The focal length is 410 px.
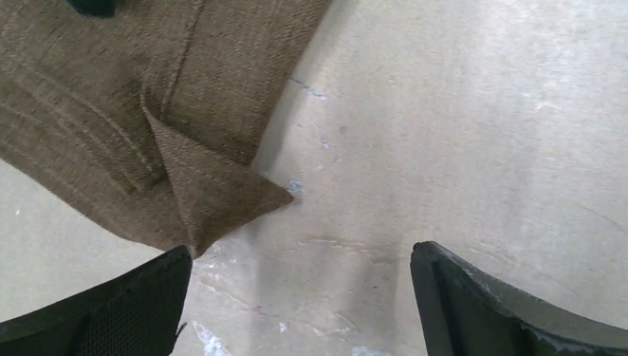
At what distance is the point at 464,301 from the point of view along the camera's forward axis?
11.5cm

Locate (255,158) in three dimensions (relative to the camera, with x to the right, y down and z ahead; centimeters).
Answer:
(-2.5, -0.9, 17.9)

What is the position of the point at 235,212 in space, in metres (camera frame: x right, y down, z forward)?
(-0.031, 0.014, 0.164)

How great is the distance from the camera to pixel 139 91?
0.544 feet

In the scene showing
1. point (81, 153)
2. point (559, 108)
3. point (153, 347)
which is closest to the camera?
point (153, 347)

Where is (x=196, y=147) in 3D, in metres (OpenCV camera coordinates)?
(-0.044, -0.011, 0.154)

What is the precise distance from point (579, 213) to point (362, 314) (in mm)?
100

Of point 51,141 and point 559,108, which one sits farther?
point 51,141

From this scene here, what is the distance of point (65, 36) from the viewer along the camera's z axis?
171mm

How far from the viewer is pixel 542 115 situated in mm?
162

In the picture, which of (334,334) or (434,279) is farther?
(334,334)

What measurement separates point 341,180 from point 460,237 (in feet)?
0.182

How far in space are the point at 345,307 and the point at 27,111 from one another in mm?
164

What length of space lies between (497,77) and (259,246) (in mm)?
123

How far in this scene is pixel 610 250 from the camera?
16.1 cm

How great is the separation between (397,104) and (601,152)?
0.084m

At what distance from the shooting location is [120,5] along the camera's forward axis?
17.0 cm

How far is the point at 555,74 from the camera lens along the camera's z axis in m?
0.160

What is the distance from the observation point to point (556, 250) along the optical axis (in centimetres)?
16.4

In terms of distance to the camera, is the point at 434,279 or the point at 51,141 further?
the point at 51,141

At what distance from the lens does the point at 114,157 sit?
171 mm

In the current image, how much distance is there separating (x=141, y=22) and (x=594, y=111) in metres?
0.187

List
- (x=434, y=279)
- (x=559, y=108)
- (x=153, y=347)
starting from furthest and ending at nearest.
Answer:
(x=559, y=108) → (x=434, y=279) → (x=153, y=347)
